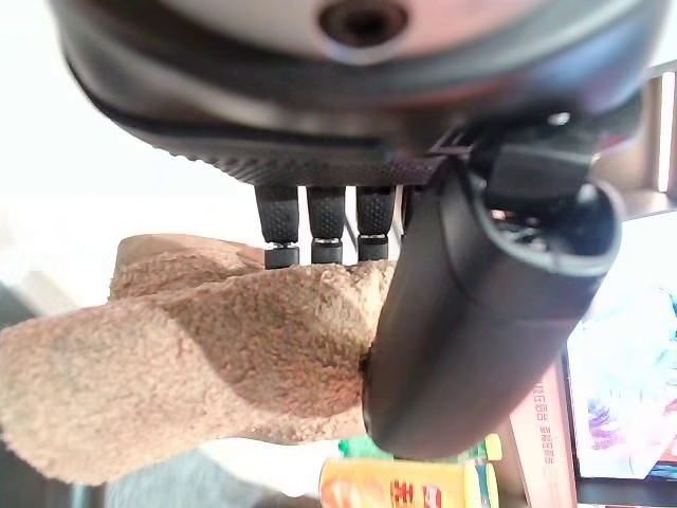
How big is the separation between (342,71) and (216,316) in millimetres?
78

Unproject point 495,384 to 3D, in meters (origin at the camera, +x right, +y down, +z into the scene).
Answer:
(0.030, 0.024, 0.068)

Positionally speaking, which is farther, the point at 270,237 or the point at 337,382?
the point at 270,237

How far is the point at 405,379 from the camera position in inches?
3.05

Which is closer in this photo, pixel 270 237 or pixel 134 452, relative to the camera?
pixel 134 452

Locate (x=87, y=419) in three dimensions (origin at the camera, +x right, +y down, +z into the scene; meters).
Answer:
(-0.072, 0.040, 0.086)

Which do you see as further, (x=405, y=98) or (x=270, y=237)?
(x=270, y=237)

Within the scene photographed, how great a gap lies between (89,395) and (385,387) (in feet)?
0.259

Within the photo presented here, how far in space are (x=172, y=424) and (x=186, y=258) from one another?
0.073 meters

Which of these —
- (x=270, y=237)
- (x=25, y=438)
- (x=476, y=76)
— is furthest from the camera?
(x=270, y=237)

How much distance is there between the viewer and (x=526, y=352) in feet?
0.203

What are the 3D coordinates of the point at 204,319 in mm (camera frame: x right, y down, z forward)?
(-45, 15, 97)

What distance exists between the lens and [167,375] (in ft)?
0.294

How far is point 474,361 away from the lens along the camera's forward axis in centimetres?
6.5

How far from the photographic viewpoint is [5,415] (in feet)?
0.261

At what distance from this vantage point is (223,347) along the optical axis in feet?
0.308

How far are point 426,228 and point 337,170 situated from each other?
0.027 meters

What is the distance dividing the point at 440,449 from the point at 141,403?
3.29 inches

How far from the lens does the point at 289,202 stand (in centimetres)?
12.3

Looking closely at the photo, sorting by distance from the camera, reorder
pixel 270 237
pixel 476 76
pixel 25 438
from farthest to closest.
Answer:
pixel 270 237
pixel 25 438
pixel 476 76

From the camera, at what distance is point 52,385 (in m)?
0.084

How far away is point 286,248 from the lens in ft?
0.457
